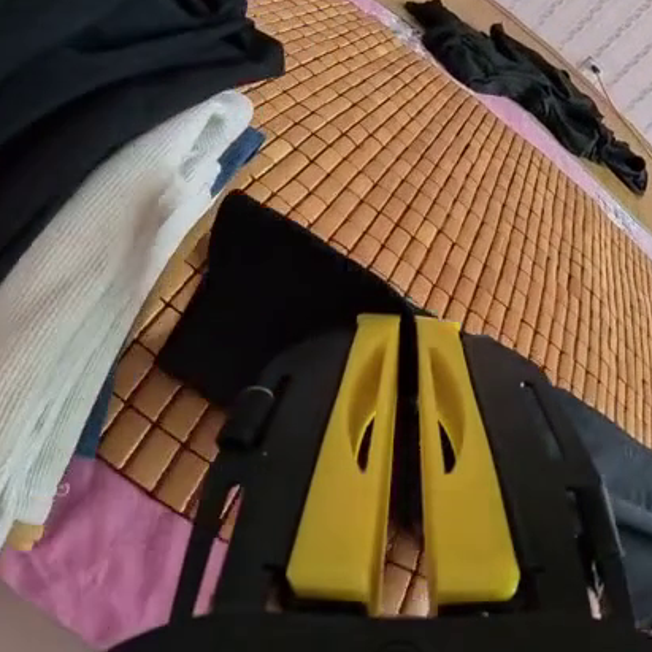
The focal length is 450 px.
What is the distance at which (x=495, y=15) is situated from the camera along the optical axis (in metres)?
1.521

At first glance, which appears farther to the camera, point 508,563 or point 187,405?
point 187,405

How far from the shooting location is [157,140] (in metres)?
0.212

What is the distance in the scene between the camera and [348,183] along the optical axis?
2.051ft

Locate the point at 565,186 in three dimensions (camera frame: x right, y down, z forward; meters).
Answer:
(0.569, -0.342, 0.945)

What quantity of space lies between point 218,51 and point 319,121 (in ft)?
1.553

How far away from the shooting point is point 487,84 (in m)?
0.993

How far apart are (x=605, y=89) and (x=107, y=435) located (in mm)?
2394

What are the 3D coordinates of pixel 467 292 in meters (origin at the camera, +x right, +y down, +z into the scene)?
(0.201, -0.048, 0.619)

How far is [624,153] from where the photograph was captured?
1200 millimetres

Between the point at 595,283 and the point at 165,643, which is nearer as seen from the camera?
the point at 165,643

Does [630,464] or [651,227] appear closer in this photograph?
[630,464]

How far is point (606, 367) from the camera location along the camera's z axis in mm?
674

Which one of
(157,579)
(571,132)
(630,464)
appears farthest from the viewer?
(571,132)

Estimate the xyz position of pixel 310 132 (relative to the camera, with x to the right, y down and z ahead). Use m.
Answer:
(-0.031, -0.285, 0.635)

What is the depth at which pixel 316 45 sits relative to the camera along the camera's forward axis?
0.774m

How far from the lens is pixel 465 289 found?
2.038 ft

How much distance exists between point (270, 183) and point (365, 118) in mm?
284

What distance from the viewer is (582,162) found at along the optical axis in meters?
1.080

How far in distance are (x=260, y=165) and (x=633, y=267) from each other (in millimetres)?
917

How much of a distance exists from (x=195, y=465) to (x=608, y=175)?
1372 mm

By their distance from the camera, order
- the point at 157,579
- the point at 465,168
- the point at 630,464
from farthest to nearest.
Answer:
1. the point at 465,168
2. the point at 630,464
3. the point at 157,579

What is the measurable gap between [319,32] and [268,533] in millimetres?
972
